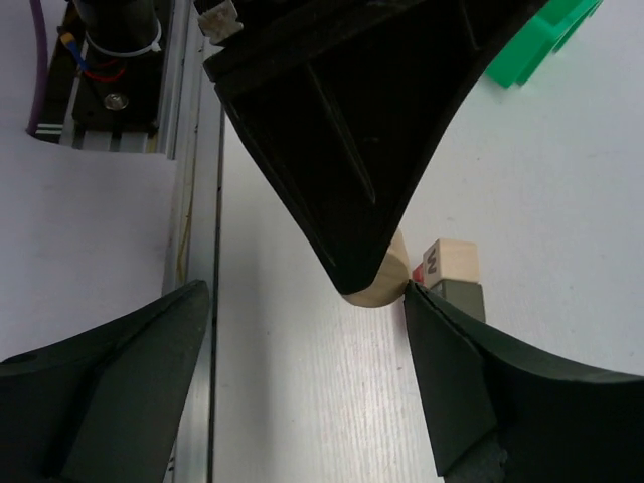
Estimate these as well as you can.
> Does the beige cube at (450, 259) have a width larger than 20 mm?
Yep.
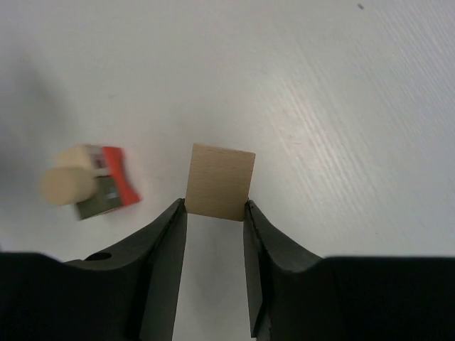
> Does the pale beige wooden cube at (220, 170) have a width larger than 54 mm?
Nope.
